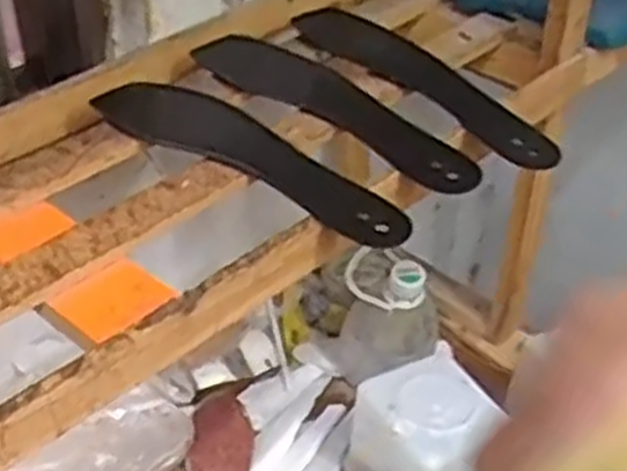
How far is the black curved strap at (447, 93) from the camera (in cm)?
72.8
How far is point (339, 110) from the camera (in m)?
0.692
